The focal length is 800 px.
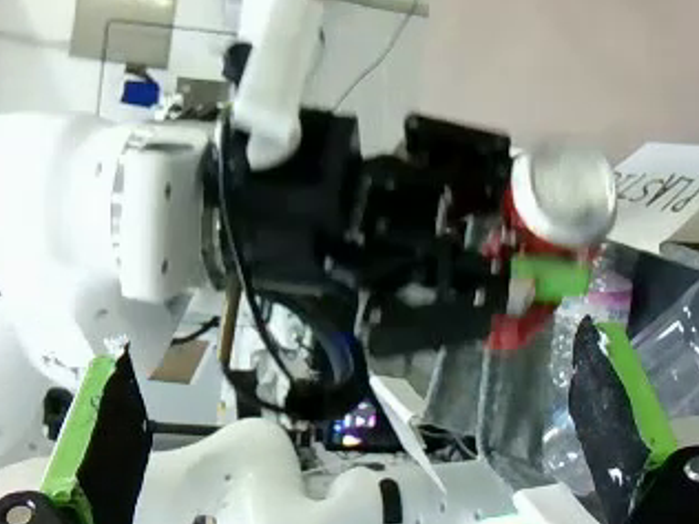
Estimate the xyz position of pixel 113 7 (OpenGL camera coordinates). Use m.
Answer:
(-1.742, 1.853, -5.551)

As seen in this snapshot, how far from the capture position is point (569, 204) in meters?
0.349

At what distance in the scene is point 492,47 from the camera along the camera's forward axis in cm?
88.0

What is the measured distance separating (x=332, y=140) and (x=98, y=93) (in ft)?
18.597

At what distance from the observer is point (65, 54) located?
5.515 metres

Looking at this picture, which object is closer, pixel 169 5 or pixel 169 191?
pixel 169 191

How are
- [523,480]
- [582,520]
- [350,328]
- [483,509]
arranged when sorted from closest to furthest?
1. [350,328]
2. [582,520]
3. [523,480]
4. [483,509]

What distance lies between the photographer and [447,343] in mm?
375

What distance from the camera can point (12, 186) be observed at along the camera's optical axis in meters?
0.399

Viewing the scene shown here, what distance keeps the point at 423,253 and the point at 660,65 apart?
1.096ft

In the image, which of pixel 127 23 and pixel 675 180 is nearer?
pixel 675 180

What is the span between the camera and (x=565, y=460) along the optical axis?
0.644m

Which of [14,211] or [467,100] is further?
[467,100]

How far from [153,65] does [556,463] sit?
18.139 ft

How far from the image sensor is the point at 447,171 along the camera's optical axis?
40.5 centimetres

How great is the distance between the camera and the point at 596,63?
0.682m

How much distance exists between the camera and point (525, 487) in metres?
0.608

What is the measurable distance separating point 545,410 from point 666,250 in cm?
27.5

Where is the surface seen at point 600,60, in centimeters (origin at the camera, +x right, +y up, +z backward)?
(22.3, 17.4, -67.2)

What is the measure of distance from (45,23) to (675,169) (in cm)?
577.5

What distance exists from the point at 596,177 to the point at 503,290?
6.7 centimetres

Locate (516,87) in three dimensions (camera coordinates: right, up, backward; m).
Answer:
(0.178, 0.182, -0.825)

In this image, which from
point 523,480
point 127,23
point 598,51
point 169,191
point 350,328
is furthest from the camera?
point 127,23
